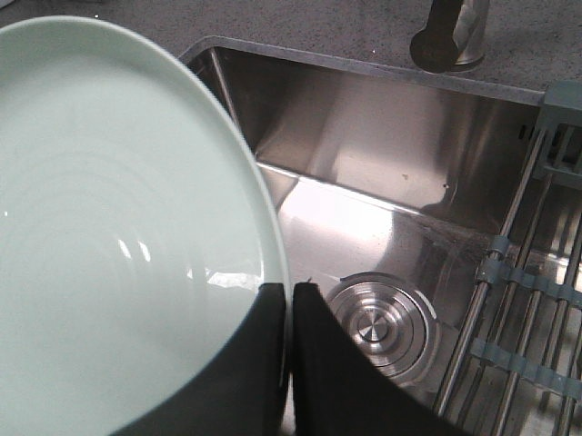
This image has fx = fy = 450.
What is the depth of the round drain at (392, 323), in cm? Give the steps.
Real size: about 12.9 cm
Endpoints: (350, 277), (429, 364)
Size in the image = sqrt((429 - 350)^2 + (364 - 277)^2) = 118 px
Depth = focal length * real size / size in the image = 450 * 12.9 / 118 = 49.2 cm
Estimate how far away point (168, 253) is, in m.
0.16
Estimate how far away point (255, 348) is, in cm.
8.3
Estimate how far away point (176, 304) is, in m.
0.15
